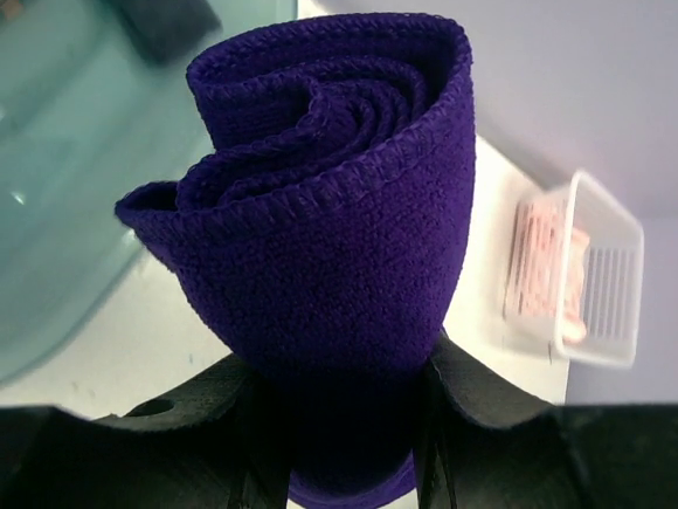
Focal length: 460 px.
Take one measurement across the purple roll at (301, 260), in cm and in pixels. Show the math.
Real size ≈ 5.4 cm
Opposite edges: (160, 260), (462, 260)
Size in the image = 462 - 160 = 302 px
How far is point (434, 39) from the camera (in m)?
0.091
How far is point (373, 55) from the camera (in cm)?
9.8
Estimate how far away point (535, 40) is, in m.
0.455
